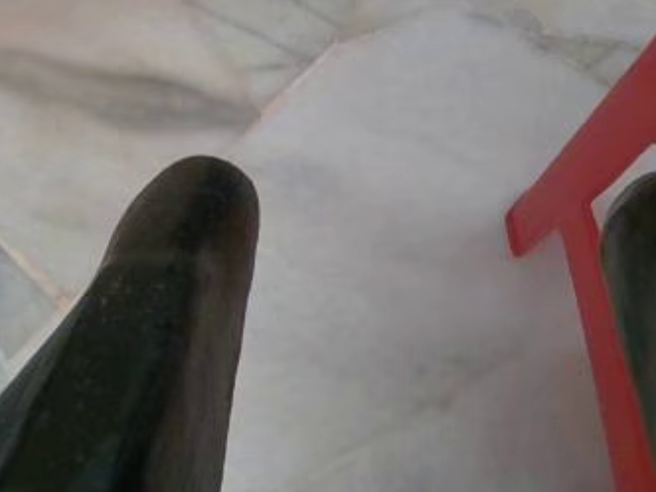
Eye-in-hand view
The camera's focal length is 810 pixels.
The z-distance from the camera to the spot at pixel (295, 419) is 0.595 m.
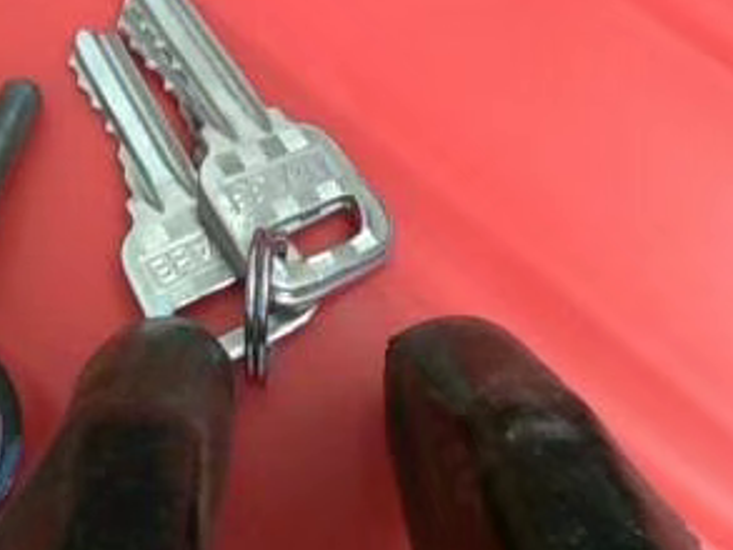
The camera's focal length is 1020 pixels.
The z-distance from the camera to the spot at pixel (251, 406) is 0.113 m.
